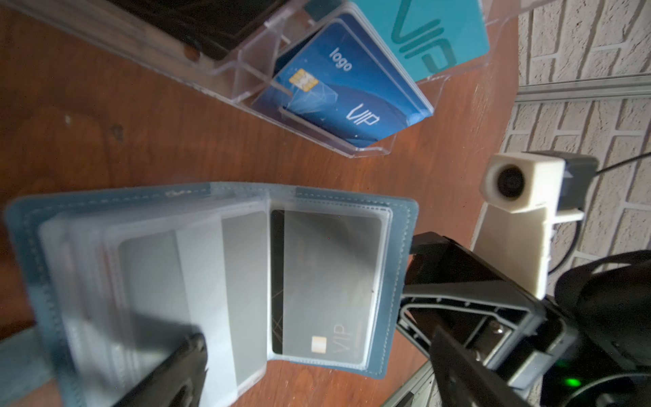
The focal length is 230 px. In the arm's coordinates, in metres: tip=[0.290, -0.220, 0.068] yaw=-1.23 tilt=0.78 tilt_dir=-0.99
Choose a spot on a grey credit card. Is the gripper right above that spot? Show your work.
Grey credit card: at (331, 282)
Spot straight below the gripper: (269, 302)
Error right in the image: about 0.024 m
Error up in the image: about 0.011 m
Image right, in the arm's axes = (cos(yaw), sin(yaw)) = (cos(-1.23), sin(-1.23)) = (0.334, -0.942)
Image up, in the arm's axes = (-sin(yaw), cos(yaw)) = (0.942, 0.334)
Move = error right * image right + error up * image up = 0.024 * (0.334, -0.942) + 0.011 * (0.942, 0.334) = (0.018, -0.019) m
Goal = tip + move = (0.290, -0.220) + (0.018, -0.019) = (0.308, -0.239) m
Distance to move = sqrt(0.018^2 + (-0.019)^2) = 0.026 m
Lined up (within 0.02 m)? 0.026 >= 0.02, so no
